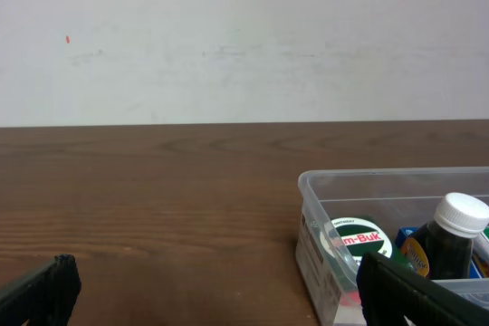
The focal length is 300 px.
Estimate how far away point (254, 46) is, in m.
0.538
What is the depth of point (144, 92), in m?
0.569
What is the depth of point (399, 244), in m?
0.305
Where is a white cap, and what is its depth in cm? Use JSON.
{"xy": [464, 214], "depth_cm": 20.5}
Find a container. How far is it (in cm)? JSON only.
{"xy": [395, 195], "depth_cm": 29.8}
